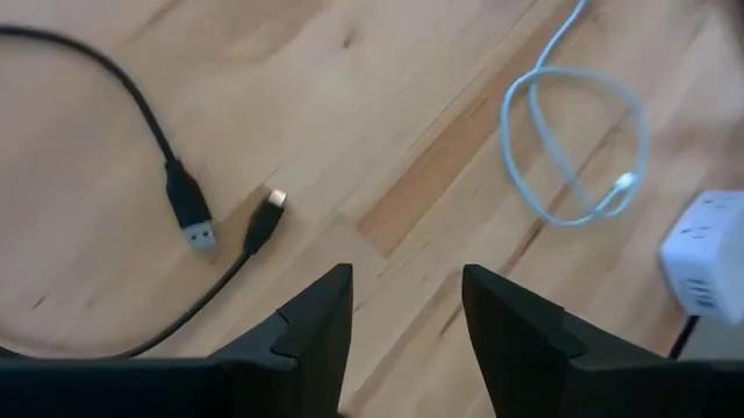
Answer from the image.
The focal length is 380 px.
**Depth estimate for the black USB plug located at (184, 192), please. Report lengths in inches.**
7 in

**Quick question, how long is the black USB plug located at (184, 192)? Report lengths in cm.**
5 cm

